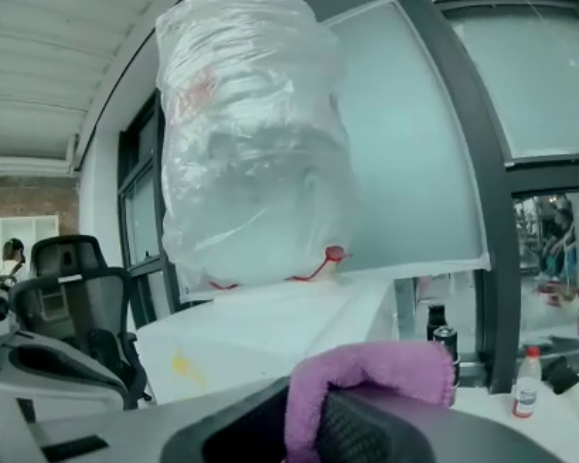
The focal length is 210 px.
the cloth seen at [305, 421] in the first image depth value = 0.075 m.
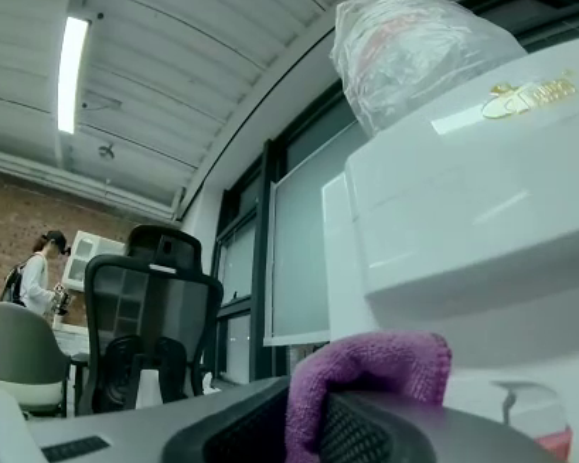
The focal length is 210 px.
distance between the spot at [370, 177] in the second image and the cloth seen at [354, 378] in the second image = 0.110 m.
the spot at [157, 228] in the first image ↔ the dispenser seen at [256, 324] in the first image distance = 1.446 m.
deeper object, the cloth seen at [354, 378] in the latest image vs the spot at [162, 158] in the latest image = The spot at [162, 158] in the latest image.
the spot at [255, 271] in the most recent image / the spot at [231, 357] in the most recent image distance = 0.892 m.
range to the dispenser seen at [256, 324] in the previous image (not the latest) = 0.166 m.
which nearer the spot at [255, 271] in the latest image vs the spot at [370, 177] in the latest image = The spot at [370, 177] in the latest image.
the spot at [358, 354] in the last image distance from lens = 0.075 m.
